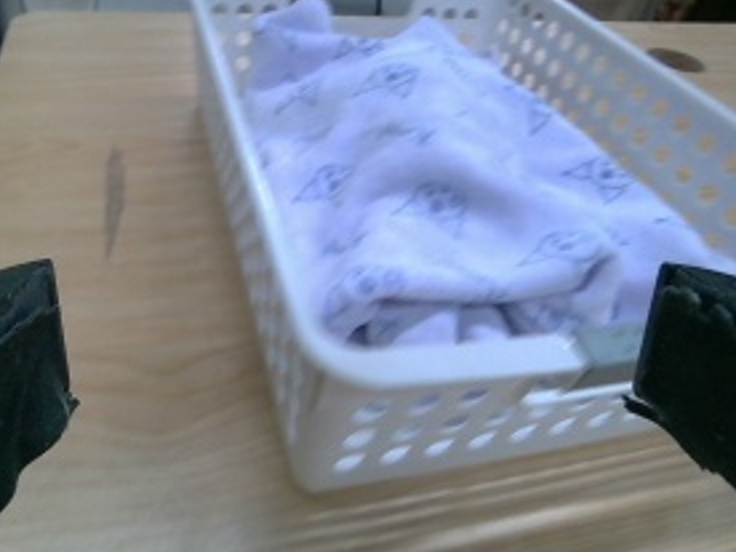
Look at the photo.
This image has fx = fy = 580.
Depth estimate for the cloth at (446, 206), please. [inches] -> 9.2 inches.
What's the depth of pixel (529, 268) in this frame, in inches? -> 8.5 inches.
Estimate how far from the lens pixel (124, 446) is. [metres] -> 0.183 metres.
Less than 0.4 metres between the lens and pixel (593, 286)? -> Yep.
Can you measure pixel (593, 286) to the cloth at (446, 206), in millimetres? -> 61 millimetres.
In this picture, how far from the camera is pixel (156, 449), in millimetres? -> 185 millimetres.
